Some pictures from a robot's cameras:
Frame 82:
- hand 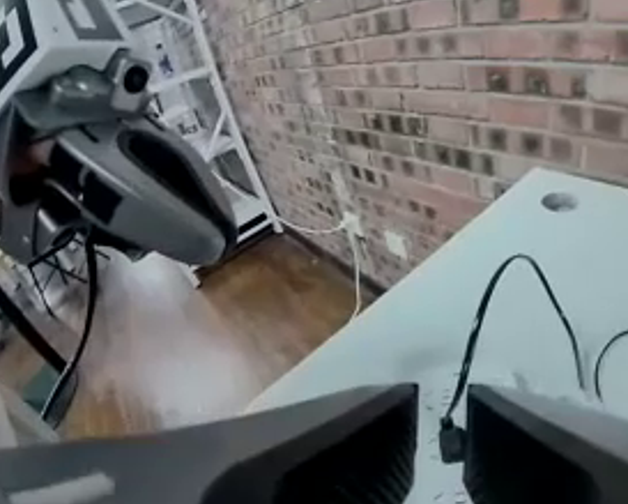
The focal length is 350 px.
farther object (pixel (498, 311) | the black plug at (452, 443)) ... Pixel (498, 311).
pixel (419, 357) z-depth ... 34 cm.
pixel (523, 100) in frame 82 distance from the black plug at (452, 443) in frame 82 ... 53 cm.
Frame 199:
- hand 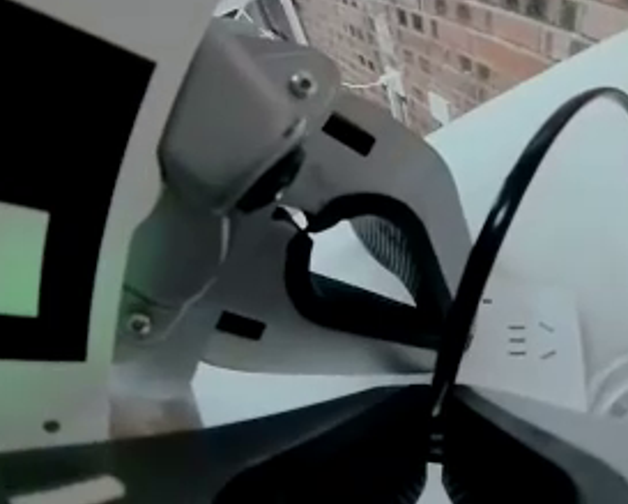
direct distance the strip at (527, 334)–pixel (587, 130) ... 20 cm.
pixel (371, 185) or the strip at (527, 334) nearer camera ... Pixel (371, 185).
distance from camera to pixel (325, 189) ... 12 cm.
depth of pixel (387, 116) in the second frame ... 11 cm.
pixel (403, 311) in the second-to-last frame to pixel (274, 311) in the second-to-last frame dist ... 134 cm.
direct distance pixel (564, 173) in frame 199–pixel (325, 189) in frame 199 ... 20 cm.
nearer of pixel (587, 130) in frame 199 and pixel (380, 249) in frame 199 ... Pixel (380, 249) in frame 199.
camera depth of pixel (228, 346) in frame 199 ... 13 cm.
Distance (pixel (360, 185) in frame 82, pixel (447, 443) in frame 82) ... 96 cm.
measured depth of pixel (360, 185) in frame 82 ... 112 cm.
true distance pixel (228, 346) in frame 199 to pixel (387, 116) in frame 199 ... 10 cm.
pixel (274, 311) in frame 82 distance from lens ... 168 cm.
